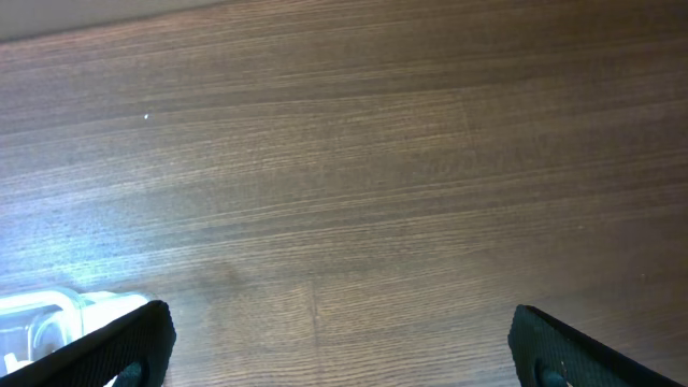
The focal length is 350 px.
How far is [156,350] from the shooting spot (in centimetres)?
8.7

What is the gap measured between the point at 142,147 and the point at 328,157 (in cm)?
17.5

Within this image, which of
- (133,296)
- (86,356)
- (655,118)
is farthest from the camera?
(655,118)

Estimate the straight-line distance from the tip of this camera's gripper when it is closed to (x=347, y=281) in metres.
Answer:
0.213

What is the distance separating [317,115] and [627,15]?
0.332 m

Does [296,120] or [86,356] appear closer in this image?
[86,356]

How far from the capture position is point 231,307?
0.299 meters

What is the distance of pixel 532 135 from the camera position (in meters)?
0.328

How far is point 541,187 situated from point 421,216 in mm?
115

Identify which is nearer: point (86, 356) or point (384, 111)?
point (86, 356)

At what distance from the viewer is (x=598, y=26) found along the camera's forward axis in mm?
350

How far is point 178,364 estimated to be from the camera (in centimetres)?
29.1

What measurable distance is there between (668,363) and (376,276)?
25.4 cm

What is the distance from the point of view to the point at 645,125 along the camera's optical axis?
33.0cm

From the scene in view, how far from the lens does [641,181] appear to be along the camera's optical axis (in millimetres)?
320

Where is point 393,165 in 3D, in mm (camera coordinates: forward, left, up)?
(323, -49, 25)

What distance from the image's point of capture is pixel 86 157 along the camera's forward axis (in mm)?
324

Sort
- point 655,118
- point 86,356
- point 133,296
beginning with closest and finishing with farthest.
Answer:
point 86,356 < point 133,296 < point 655,118

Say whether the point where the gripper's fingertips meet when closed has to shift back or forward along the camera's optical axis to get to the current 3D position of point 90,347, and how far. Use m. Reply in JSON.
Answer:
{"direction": "back", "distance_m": 0.029}

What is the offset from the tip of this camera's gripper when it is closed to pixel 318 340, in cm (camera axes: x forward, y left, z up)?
(20.0, 1.9, -9.1)

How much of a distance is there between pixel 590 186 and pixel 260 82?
1.067ft

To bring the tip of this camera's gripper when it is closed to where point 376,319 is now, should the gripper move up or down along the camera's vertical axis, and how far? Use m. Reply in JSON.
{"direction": "down", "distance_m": 0.074}

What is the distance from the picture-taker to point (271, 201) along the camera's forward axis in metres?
0.316

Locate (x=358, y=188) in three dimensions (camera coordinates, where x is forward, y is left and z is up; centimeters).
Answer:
(31.8, -1.6, 0.3)

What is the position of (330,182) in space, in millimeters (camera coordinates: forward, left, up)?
(319, 9, 9)

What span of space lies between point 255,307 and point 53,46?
327 mm

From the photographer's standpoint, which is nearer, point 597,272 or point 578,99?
point 597,272
